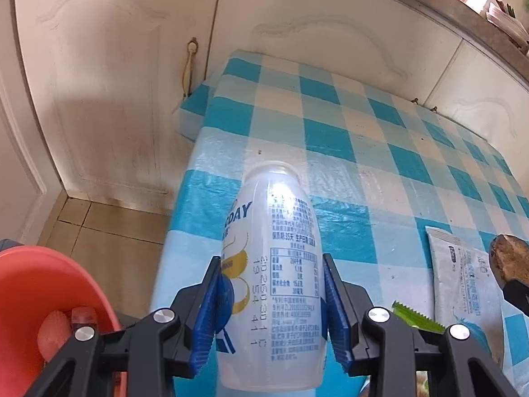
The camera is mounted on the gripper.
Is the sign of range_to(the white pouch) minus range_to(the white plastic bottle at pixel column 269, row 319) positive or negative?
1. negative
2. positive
2
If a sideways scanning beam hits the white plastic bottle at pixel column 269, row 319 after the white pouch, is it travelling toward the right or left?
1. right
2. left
2
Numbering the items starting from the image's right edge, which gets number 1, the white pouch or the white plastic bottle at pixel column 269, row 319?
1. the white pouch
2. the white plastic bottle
1
